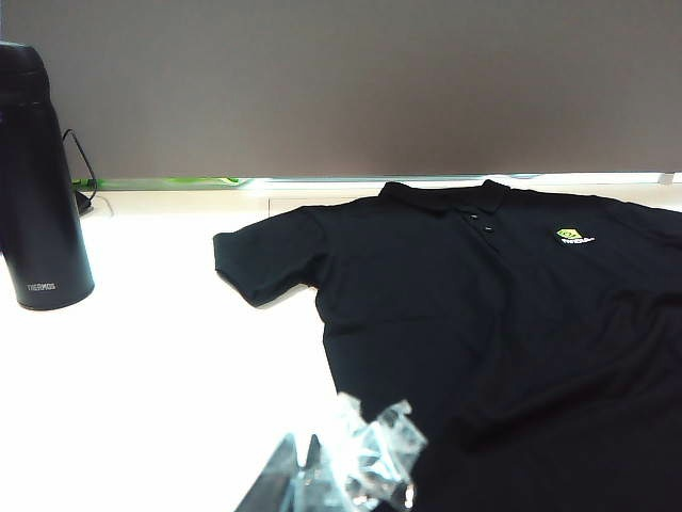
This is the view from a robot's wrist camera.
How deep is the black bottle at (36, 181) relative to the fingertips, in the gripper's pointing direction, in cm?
31.5
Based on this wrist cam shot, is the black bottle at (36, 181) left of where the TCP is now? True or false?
true
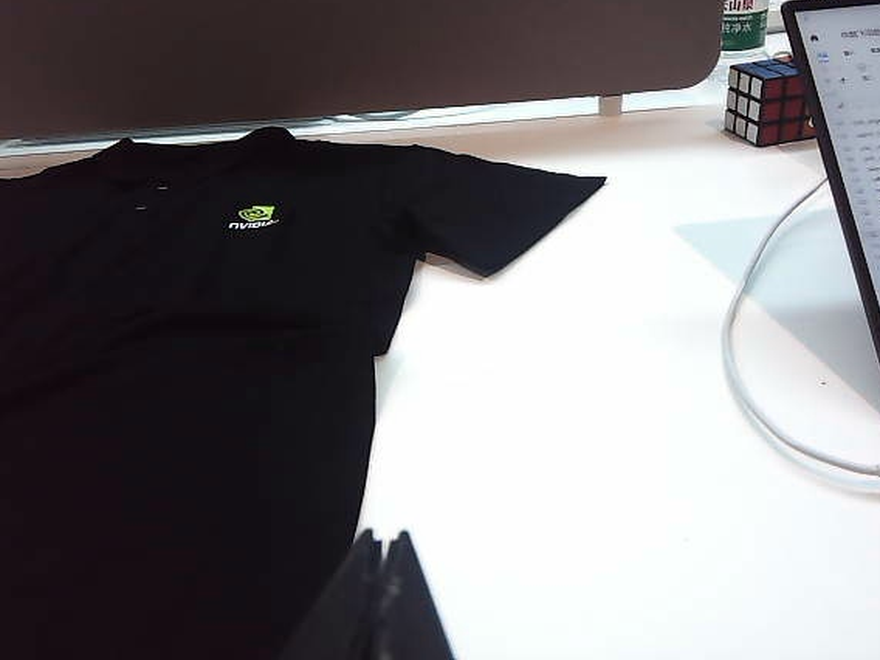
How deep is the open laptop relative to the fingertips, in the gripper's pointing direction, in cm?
25.0
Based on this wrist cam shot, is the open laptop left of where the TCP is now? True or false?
false
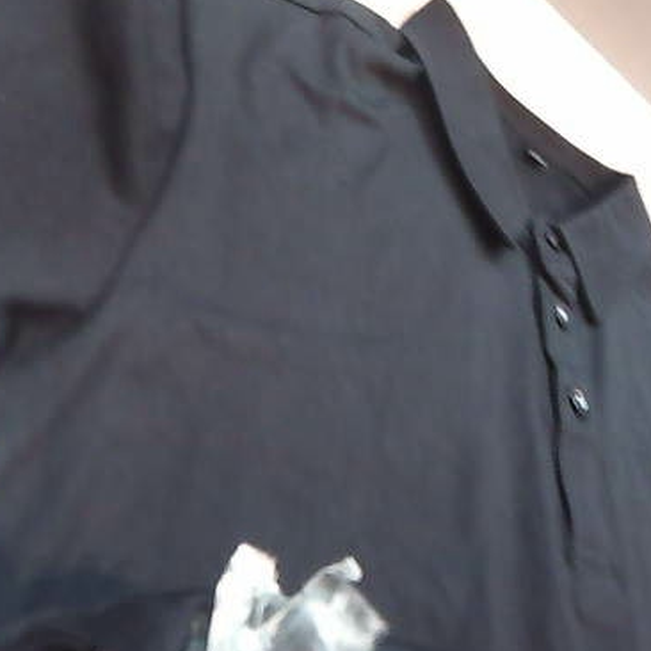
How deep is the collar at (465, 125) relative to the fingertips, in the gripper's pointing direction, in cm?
30.7
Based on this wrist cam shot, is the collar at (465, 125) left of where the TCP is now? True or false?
false
